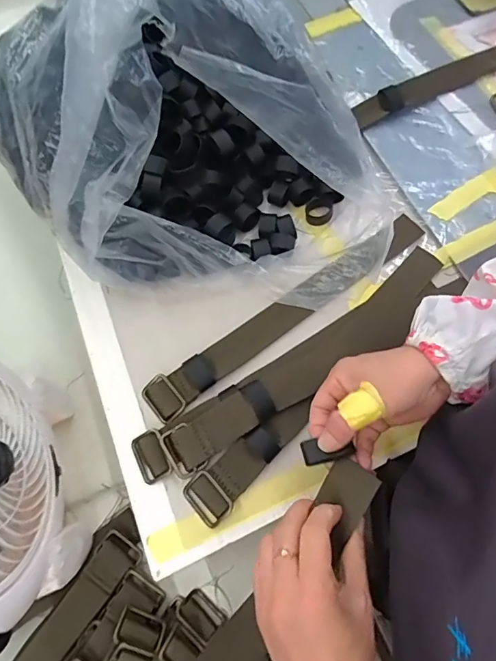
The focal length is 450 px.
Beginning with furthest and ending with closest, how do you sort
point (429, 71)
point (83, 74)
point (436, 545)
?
point (429, 71)
point (83, 74)
point (436, 545)

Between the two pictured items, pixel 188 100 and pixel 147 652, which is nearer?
pixel 147 652

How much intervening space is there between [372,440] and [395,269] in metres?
0.191

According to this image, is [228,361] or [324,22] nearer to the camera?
[228,361]

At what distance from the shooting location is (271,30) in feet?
1.138

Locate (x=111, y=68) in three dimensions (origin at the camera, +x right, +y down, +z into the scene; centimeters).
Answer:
(-9.5, -18.5, 31.1)

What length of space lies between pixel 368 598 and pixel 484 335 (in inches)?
7.40

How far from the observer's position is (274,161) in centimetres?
48.0

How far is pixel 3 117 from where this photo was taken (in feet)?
1.567

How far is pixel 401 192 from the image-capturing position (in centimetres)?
48.7

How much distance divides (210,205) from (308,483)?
29.2cm

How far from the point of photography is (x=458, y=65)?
534 mm

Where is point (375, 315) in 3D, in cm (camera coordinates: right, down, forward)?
(13.1, -1.6, 44.7)

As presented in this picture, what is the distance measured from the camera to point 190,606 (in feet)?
1.492

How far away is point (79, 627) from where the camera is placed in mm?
437

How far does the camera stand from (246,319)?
456mm

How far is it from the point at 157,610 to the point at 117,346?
0.250 metres

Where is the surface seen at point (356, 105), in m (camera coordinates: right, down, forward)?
(0.137, -0.285, 0.535)

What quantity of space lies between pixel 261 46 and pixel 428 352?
27.5 cm

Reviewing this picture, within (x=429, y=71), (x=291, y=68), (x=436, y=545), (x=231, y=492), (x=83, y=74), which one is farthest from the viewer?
(x=429, y=71)

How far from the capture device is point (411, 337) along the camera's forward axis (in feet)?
1.088

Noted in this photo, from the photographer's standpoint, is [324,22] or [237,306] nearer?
[237,306]

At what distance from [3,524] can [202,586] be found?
19.2 centimetres
